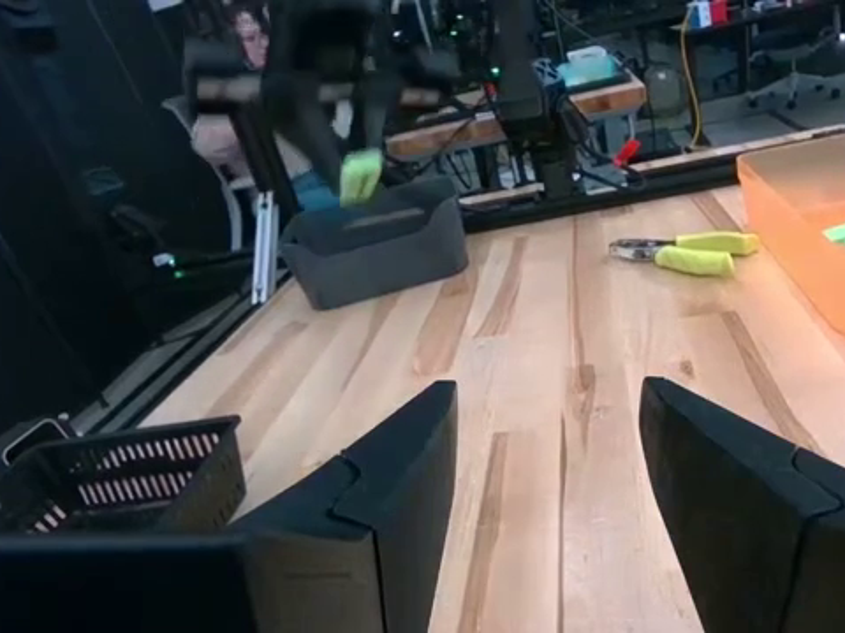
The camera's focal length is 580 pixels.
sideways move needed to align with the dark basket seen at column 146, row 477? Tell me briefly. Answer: Close to 10 inches left.
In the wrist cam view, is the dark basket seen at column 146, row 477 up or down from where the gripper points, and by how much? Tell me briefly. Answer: Offset is 7 inches down.
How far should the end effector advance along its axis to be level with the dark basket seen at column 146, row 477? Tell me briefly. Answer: Looks like 8 inches.
